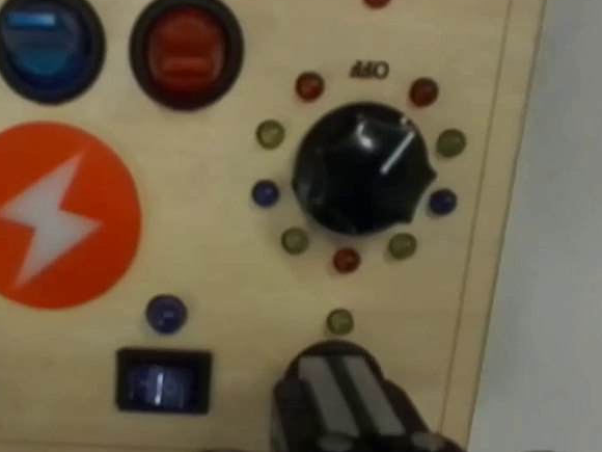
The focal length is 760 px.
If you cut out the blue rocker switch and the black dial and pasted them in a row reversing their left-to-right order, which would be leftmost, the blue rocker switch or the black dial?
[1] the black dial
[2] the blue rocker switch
1
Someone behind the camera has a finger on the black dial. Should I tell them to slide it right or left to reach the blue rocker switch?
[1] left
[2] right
1
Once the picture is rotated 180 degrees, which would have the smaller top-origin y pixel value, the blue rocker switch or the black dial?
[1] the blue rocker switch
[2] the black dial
1
